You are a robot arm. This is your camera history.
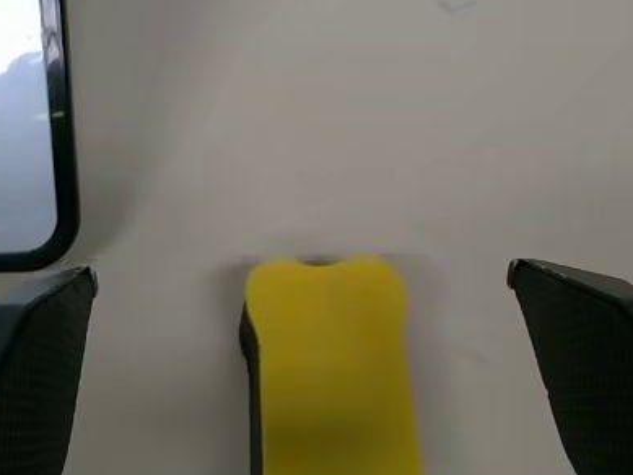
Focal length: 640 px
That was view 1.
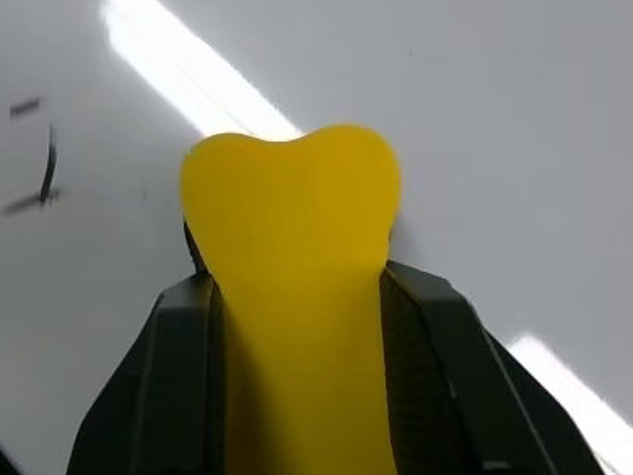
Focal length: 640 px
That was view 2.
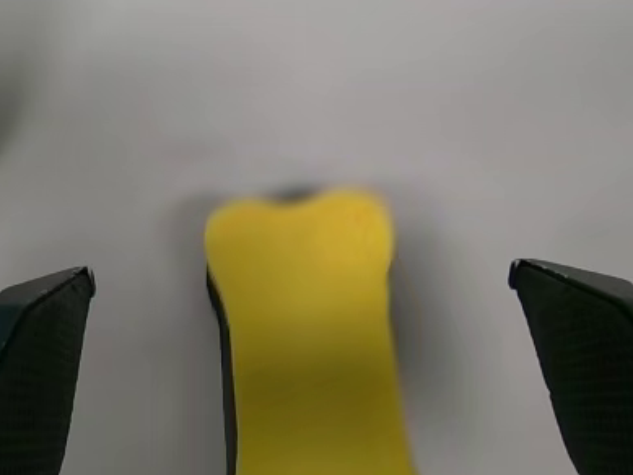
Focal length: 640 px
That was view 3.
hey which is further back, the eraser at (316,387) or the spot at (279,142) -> the spot at (279,142)
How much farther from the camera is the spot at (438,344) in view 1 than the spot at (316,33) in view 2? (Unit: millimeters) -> 32 millimetres
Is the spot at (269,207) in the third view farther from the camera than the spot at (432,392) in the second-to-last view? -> yep
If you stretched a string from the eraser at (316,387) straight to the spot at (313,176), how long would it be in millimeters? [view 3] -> 51 millimetres
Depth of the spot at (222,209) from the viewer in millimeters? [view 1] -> 174 millimetres
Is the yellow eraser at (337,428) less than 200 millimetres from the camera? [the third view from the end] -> yep
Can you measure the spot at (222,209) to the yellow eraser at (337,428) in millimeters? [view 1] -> 66 millimetres
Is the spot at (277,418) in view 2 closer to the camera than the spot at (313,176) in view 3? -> yep
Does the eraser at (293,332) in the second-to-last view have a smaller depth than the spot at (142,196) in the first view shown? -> yep
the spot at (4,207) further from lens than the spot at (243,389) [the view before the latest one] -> yep
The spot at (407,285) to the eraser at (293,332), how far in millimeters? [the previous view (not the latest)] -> 18 millimetres
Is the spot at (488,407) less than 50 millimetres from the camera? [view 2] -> nope
